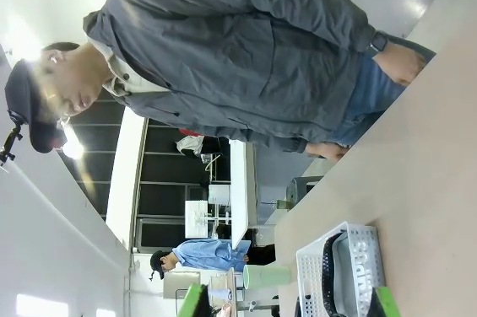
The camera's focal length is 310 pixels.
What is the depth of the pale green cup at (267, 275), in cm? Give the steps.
True size ≈ 7.5 cm
Endpoints: (267, 265), (267, 287)
Size in the image = 287 - 265 = 22 px
Distance from the camera = focal length * true size / size in the image = 310 * 7.5 / 22 = 105.7 cm
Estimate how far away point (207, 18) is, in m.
0.52
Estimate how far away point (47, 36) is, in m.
3.05
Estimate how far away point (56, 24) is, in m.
2.95
